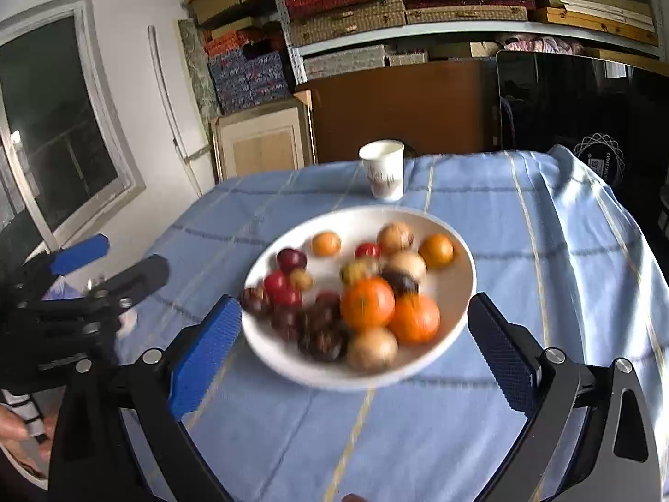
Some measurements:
Operator: Compared with the orange at 367,302, is the tomato at 367,248 closer to the camera or farther from it?
Robot: farther
Operator: Given a 3 in finger opening, is the orange at 367,302 narrow enough? (yes/no)
Robot: yes
Operator: which way should the plate at 452,286 move sideways to be horizontally centered in the image? one word please.
Robot: left
